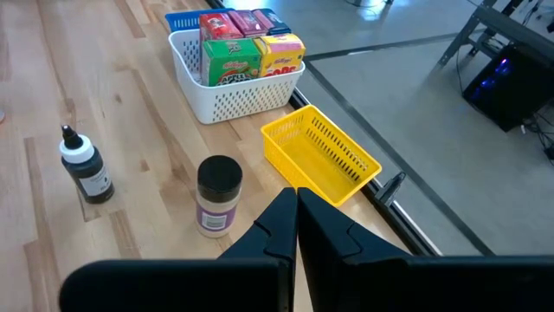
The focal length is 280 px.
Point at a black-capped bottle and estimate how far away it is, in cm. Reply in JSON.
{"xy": [81, 159], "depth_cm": 28.0}
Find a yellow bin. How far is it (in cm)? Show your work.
Pixel: (324, 164)
Edge pixels: (291, 183), (339, 129)
Span in pixels = sqrt((339 - 291)^2 + (183 - 129)^2) = 72 px
True span: about 11.3 cm
Distance = focal length * true span / span in pixels = 280 * 11.3 / 72 = 43.9 cm
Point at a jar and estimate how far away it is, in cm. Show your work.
Pixel: (220, 172)
Edge pixels: (196, 195), (238, 197)
Span in pixels = sqrt((238 - 196)^2 + (197 - 195)^2) = 42 px
True span: about 4.3 cm
Distance = focal length * true span / span in pixels = 280 * 4.3 / 42 = 28.7 cm
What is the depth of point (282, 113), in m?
0.507
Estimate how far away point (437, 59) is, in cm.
267.5
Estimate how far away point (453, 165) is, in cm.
179.8
